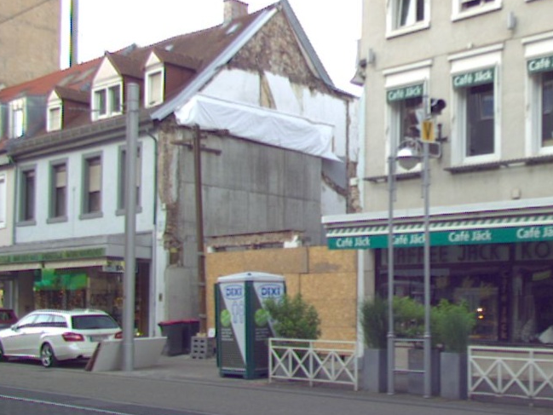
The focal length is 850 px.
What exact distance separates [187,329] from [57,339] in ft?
15.9

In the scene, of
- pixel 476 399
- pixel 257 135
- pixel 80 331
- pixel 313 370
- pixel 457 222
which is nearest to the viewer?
pixel 476 399

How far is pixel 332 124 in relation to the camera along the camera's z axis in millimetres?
33109

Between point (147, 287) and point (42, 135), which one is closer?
point (147, 287)

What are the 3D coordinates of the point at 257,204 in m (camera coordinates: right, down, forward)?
(-0.60, -0.08, 29.55)

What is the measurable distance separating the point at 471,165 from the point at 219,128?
11.9 metres

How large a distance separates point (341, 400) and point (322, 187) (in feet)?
58.4

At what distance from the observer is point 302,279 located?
22.4 m

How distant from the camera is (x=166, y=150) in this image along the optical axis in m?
27.5

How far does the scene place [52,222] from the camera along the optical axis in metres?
32.0

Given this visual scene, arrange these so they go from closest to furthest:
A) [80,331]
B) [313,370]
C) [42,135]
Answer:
[313,370] → [80,331] → [42,135]

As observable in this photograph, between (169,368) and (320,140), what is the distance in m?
12.7

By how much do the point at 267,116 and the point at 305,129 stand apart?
6.14ft

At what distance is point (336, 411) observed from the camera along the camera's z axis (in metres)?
12.9

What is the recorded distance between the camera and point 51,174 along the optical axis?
32.4 metres

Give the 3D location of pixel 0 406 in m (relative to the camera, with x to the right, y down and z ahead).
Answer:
(-3.94, 2.80, 12.47)

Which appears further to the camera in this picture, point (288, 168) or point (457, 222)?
point (288, 168)

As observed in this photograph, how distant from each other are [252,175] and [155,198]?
12.2 feet

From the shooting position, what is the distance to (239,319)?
61.9 ft

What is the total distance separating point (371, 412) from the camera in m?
12.8

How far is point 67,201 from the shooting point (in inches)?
1232

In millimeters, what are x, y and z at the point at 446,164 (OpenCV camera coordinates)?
(3884, -952, 19155)

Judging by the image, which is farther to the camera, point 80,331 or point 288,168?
point 288,168
